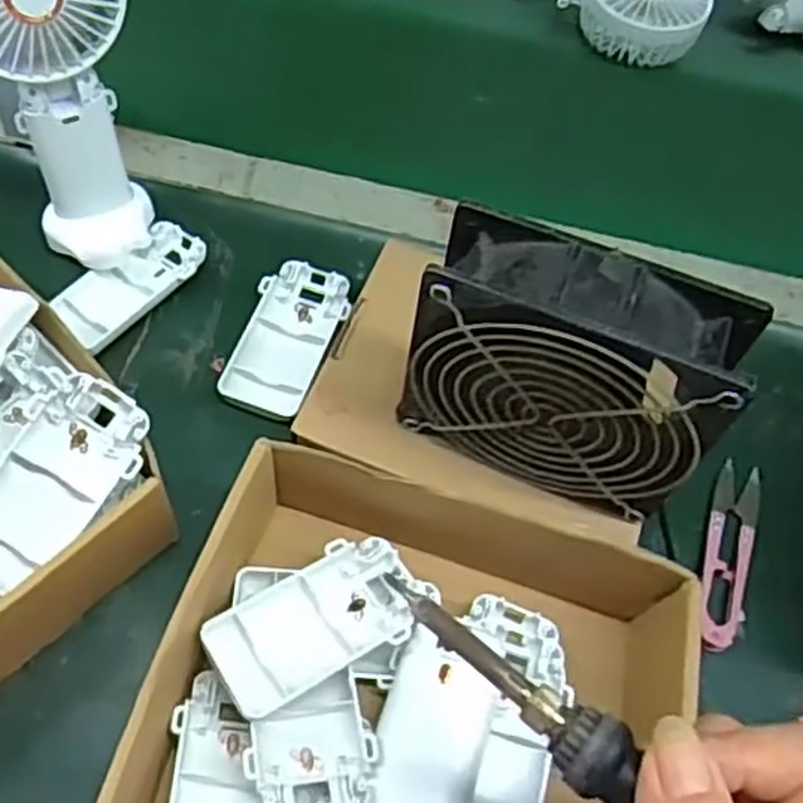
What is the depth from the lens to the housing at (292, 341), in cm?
48.1
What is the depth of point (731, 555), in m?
0.42
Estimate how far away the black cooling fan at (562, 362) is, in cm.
35.0
